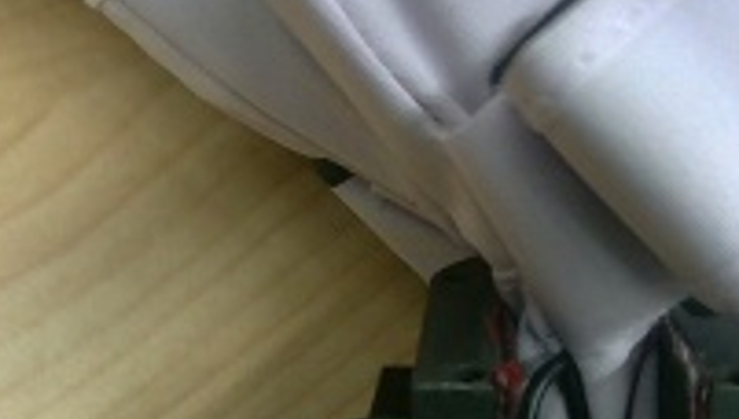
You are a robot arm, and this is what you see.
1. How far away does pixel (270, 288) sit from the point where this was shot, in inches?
5.2 inches
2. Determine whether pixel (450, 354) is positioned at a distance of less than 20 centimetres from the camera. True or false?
True
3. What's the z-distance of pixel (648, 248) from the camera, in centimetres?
8.2 centimetres
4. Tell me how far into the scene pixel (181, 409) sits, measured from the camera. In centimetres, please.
12.0 centimetres
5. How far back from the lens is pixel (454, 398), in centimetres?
7.4 centimetres
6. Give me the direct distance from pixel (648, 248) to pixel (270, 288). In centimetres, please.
6.7 centimetres
